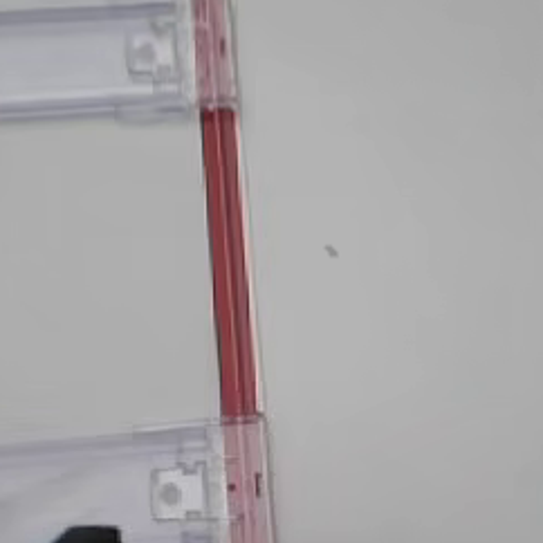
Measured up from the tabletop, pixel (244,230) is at 0 millimeters.
